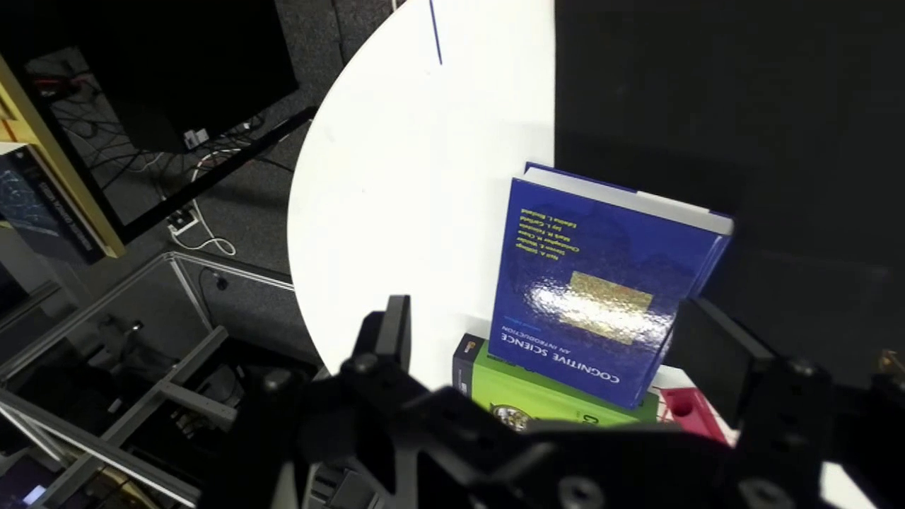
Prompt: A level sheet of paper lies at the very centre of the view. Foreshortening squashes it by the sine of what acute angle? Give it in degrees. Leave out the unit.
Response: 44

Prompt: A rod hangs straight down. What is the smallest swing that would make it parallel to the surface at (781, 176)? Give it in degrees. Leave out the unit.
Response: 89

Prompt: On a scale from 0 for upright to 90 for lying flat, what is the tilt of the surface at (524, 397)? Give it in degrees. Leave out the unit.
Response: 85

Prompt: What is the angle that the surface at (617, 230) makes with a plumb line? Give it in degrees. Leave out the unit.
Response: 88

